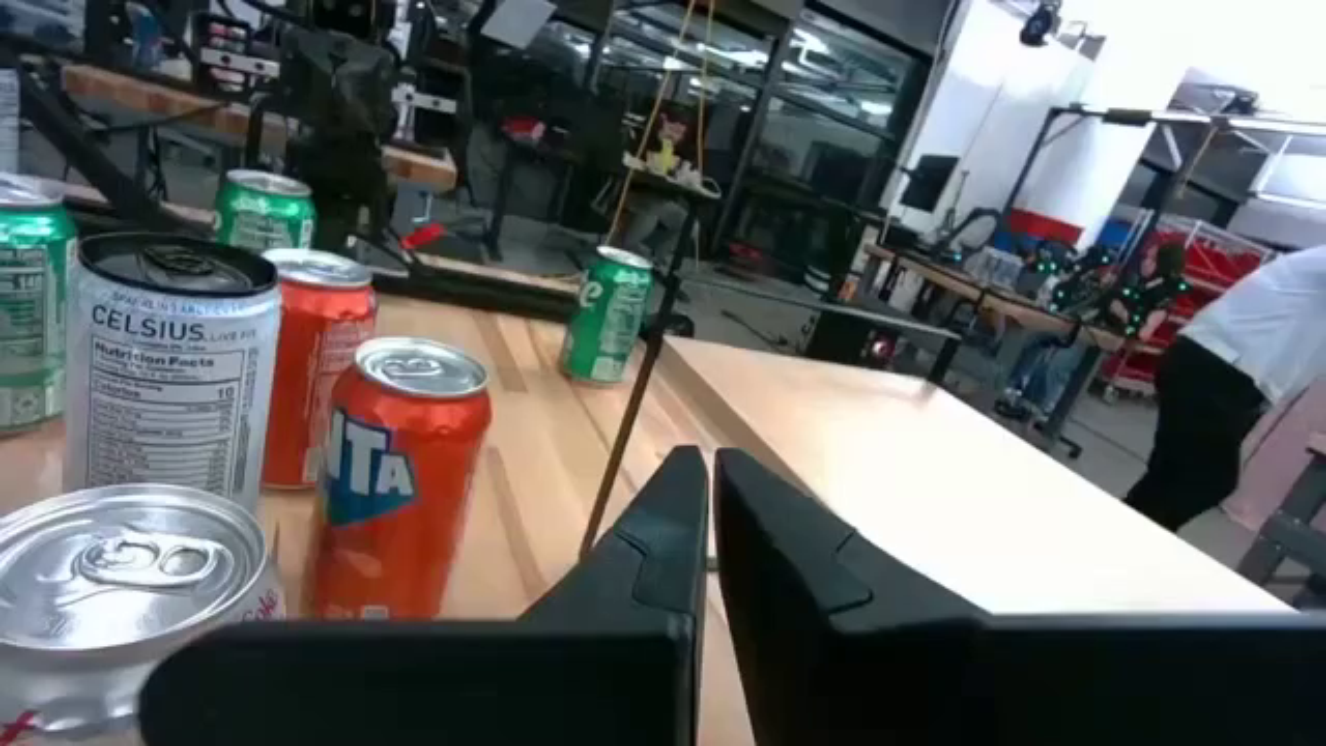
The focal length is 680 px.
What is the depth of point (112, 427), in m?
0.203
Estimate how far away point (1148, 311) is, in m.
3.374
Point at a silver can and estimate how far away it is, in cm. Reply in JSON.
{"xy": [173, 293], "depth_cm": 19.5}
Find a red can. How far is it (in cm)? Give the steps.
Location: (411, 411)
Edges: (324, 470), (467, 493)
Apparent size = √((467 - 324)² + (493 - 470)²) = 145 px
True size ≈ 5.7 cm
Depth = focal length × true size / apparent size = 680 × 5.7 / 145 = 26.7 cm
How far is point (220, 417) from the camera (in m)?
0.217
